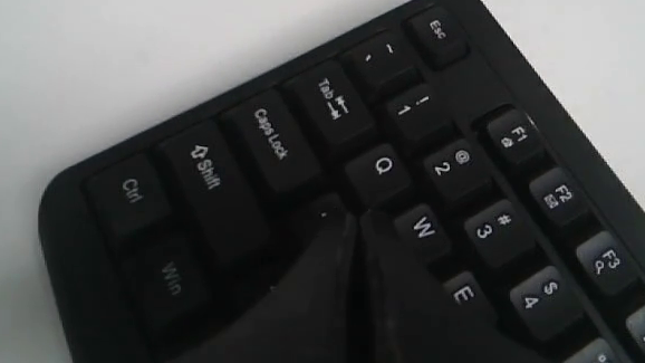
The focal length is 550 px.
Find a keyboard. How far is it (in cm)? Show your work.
Location: (415, 117)
Edge pixels: (42, 199), (632, 199)
Size in pixels = 632 − 42 = 590 px
Actual size ≈ 15.5 cm
Depth = focal length × actual size / size in pixels = 550 × 15.5 / 590 = 14.4 cm
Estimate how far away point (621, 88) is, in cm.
18.6
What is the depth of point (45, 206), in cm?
14.4
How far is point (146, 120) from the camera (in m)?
0.169
